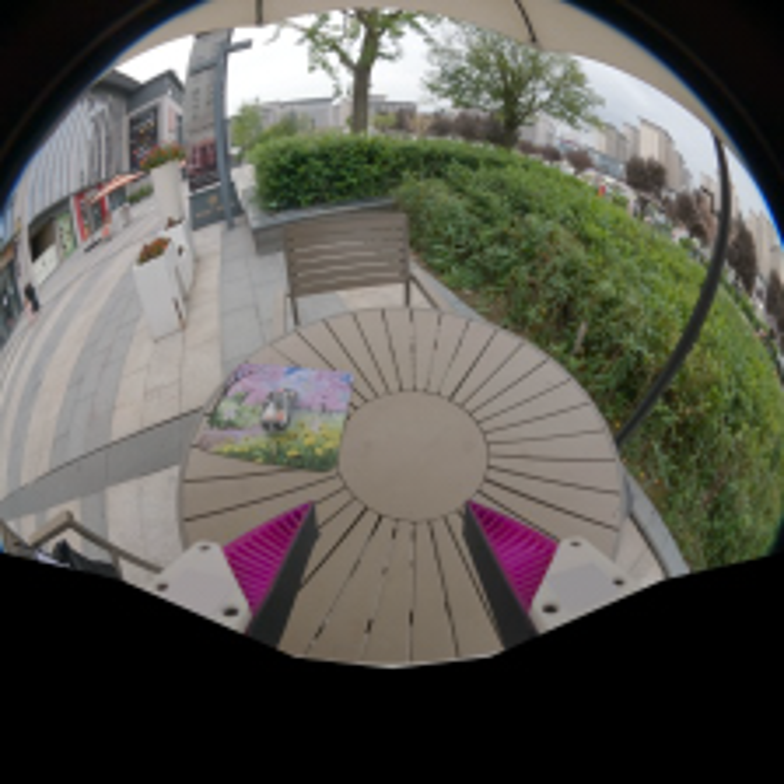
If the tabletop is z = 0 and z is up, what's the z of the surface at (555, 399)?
Approx. 0.000 m.
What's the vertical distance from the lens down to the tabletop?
Approx. 0.438 m.
